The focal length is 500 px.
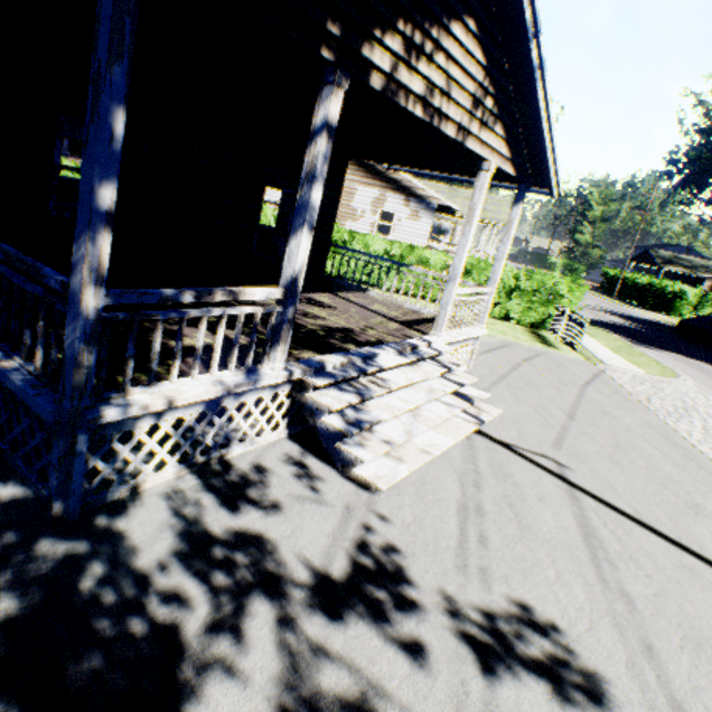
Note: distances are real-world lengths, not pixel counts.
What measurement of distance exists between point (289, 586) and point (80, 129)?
60.3 ft

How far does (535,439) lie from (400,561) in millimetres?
5008

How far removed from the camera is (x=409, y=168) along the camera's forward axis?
13255mm

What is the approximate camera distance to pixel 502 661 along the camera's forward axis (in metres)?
4.22

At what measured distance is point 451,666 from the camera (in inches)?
158

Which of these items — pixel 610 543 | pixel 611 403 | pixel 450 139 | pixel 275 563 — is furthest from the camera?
pixel 611 403

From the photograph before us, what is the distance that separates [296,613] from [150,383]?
235 cm

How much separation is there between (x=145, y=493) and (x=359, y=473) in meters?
2.43

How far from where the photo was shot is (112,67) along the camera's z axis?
3.18m

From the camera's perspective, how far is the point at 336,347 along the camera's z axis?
7.93m

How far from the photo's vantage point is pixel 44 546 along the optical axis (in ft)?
12.9

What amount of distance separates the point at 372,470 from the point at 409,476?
2.38 feet

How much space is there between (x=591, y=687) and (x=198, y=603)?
313 centimetres

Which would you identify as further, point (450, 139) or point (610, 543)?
point (450, 139)

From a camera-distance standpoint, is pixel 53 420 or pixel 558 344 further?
pixel 558 344

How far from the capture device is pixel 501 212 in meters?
38.8

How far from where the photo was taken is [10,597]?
3.42 m

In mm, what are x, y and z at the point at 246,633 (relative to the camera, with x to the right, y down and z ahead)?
(-827, 2041, 3738)

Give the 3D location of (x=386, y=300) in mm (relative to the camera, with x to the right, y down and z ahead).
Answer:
(764, -1520, 13487)

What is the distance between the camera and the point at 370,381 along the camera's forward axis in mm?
7423

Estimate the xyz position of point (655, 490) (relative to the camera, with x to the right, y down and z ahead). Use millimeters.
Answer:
(4601, 2059, 8367)

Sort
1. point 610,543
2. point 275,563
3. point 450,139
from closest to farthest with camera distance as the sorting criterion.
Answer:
point 275,563 → point 610,543 → point 450,139

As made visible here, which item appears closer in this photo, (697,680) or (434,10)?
(697,680)
